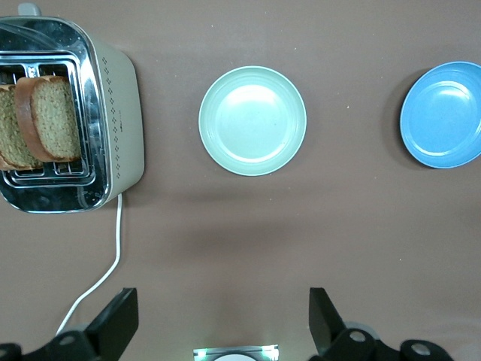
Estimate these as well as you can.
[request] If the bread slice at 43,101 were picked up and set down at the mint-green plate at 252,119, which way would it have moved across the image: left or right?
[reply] right
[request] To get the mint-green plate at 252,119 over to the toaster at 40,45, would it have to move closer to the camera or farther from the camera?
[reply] closer
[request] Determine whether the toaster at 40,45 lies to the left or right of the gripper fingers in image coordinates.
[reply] left
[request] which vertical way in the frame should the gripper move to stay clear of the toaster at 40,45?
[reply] down
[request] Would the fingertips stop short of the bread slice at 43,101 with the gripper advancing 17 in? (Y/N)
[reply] N
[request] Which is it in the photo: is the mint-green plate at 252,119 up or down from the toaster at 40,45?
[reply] down
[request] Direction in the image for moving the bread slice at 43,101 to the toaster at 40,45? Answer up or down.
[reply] up
